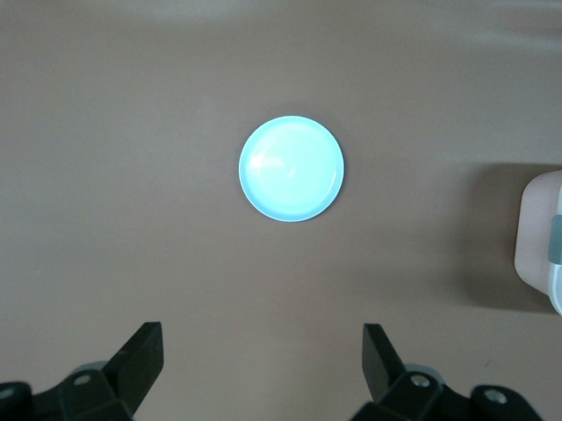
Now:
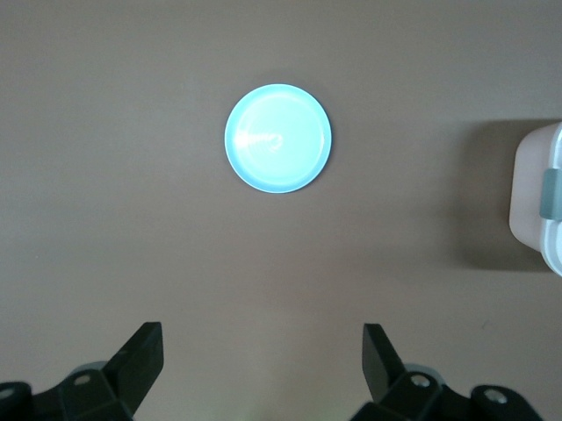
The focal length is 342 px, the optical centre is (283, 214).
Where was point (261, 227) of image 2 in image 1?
[269, 254]
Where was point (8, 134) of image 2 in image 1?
[24, 148]
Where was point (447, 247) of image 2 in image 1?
[452, 284]
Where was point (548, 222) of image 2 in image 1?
[556, 267]
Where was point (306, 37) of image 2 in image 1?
[324, 73]
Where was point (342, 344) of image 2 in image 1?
[344, 377]
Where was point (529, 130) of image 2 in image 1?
[535, 174]
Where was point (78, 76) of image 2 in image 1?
[99, 96]
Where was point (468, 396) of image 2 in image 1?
on the gripper
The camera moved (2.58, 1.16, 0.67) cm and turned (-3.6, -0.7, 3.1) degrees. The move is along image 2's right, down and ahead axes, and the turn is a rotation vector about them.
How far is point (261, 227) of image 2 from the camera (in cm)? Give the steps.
In image 1: (269, 254)
Lens distortion: small
With the camera's turn undone = (269, 254) rotated by (3.6, 0.7, -3.1) degrees = (275, 233)
Parallax in x = 275 − 261 = 14 px
Pixels from centre = 275 − 283 = -8 px
Depth = (focal length × move right − pixels from centre × move ahead) / parallax = (342 × 2.58 − (-8) × 0.67) / 14 = (882.36 − (-5.36)) / 14 = 887.72 / 14 = 63.4 cm
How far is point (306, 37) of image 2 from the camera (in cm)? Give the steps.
In image 1: (324, 73)
Lens distortion: small
With the camera's turn undone = (324, 73) rotated by (3.6, 0.7, -3.1) degrees = (321, 45)
Parallax in x = 321 − 306 = 15 px
Pixels from centre = 321 − 283 = 38 px
Depth = (focal length × move right − pixels from centre × move ahead) / parallax = (342 × 2.58 − 38 × 0.67) / 15 = (882.36 − 25.46) / 15 = 856.9 / 15 = 57.1 cm
